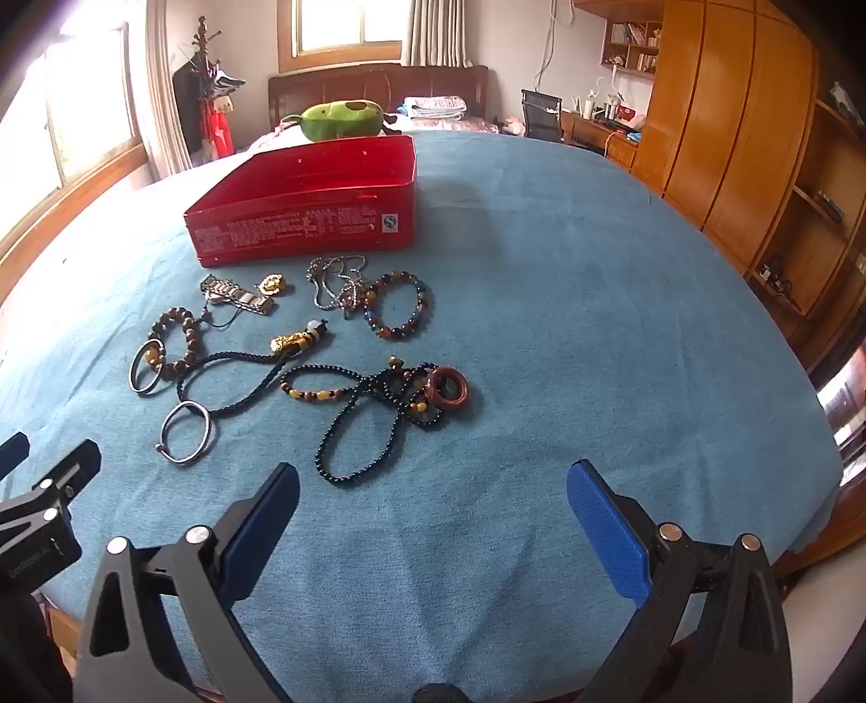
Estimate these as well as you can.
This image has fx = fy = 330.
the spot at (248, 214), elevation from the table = 2.2 inches.
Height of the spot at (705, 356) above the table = 0.0 inches.
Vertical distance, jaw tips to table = 2.1 inches.
